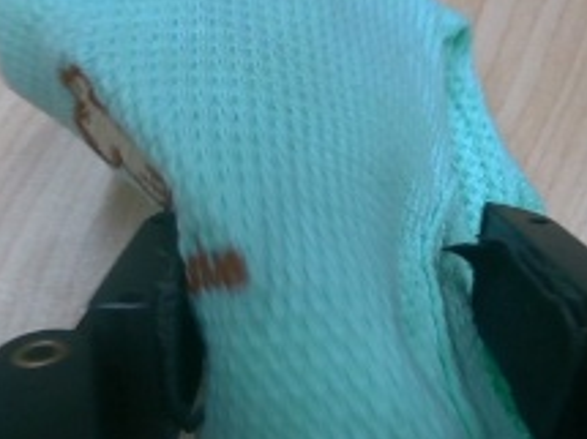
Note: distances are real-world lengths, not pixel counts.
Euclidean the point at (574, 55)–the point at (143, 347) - 0.146 m
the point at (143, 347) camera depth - 0.073 m
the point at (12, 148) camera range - 0.142 m
